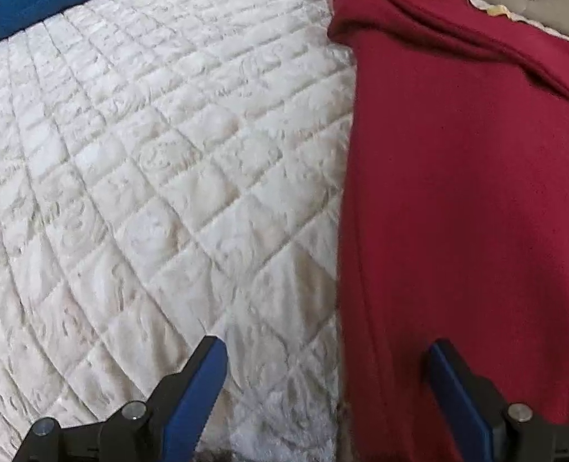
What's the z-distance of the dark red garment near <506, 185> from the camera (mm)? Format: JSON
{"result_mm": 143}

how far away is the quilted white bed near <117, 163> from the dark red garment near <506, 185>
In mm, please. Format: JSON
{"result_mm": 207}

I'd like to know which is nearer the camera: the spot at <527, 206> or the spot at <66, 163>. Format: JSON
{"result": "spot at <527, 206>"}

